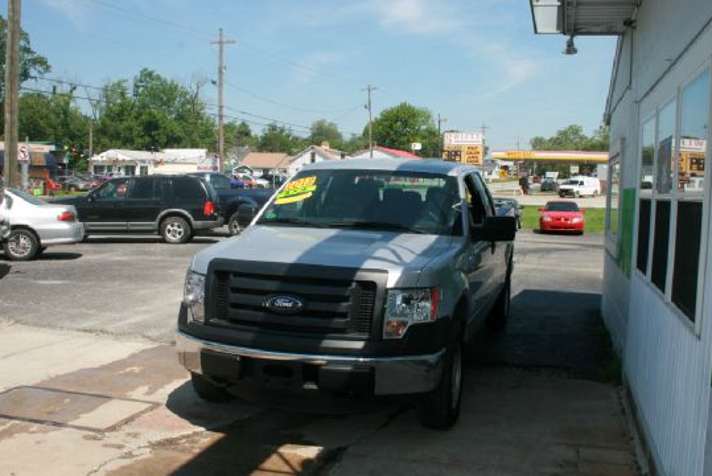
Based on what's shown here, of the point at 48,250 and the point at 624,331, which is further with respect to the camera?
the point at 48,250

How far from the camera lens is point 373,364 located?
15.0ft

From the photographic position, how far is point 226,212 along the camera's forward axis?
20457 mm

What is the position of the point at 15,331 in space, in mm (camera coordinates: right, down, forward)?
(-3844, 1052, 8187)

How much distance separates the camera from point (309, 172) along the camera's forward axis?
264 inches

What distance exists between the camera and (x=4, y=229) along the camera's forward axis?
1228cm

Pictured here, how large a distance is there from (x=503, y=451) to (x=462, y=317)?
3.47 ft

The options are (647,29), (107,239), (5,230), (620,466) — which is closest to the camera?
(620,466)

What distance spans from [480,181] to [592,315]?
368cm

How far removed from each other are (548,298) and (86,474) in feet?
28.9

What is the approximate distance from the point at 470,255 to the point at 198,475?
2.80 metres

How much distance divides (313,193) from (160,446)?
2507mm

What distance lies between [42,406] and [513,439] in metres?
3.55

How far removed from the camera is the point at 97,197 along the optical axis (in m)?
18.5

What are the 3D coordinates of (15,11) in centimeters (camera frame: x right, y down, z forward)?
(-853, -567, 1829)

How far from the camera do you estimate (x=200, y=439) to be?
16.4 ft

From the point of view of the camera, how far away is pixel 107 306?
9.80 m

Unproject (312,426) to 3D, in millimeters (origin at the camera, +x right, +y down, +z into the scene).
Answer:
(-324, 1400, 5355)

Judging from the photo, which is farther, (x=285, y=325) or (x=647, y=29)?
(x=647, y=29)

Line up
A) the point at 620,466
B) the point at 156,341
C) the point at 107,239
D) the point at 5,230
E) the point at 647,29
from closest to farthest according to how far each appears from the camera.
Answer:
1. the point at 620,466
2. the point at 647,29
3. the point at 156,341
4. the point at 5,230
5. the point at 107,239

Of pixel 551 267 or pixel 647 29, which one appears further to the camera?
pixel 551 267

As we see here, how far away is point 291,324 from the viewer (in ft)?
15.5

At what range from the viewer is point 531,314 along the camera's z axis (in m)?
10.3
